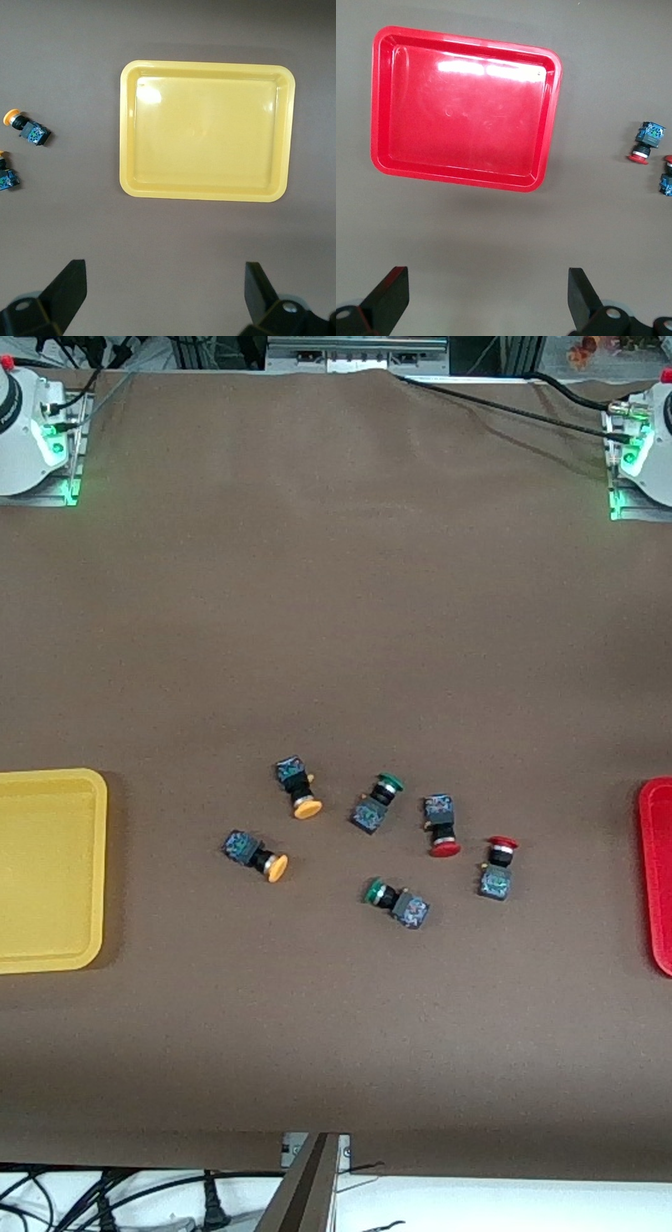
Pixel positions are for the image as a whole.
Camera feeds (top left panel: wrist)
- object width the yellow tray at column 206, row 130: 342 millimeters
